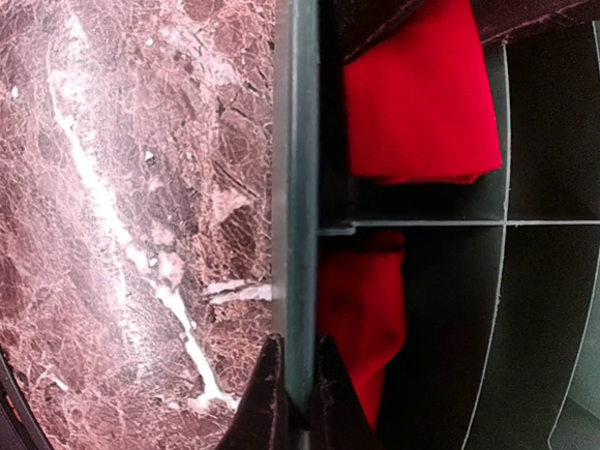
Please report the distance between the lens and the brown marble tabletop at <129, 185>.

Its depth is about 12.7 centimeters.

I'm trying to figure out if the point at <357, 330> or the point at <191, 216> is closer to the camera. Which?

The point at <357, 330>, I think.

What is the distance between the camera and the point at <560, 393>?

The camera is 11.1 centimeters from the point at <560, 393>.

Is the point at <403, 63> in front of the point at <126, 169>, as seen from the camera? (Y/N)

Y

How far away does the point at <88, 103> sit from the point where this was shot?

It's 11.9 centimeters away.

